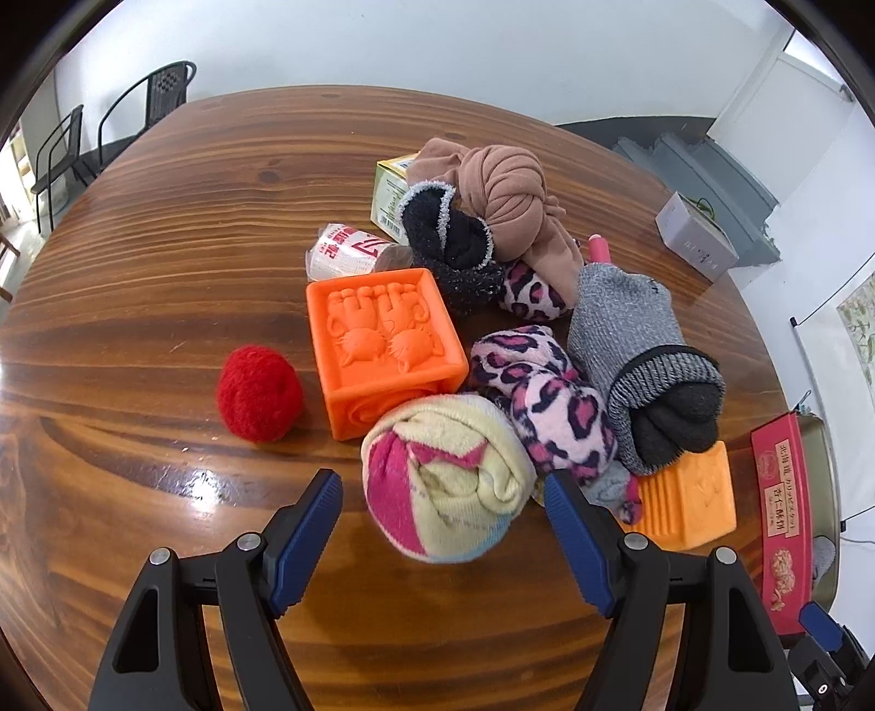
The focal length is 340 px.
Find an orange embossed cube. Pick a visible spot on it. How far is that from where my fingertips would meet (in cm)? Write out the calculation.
Where the fingertips would meet: pixel (442, 472), depth: about 13.1 cm
Orange embossed cube: pixel (387, 347), depth: about 12.3 cm
Forward = object depth - fingertip depth = 12.3 - 13.1 = -0.8 cm
Right of the fingertips: about -2.0 cm
Down from the fingertips: about -4.9 cm
Total distance = sqrt(forward^2 + right^2 + down^2) = sqrt((-0.8)^2 + (-2.0)^2 + (-4.9)^2) = 5.4 cm
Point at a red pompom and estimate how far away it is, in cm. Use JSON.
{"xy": [260, 396], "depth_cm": 11.8}
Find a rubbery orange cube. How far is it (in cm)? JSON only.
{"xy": [688, 502], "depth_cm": 12.0}
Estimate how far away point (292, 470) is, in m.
0.14
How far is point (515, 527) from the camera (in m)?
0.15
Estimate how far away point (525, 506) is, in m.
0.16
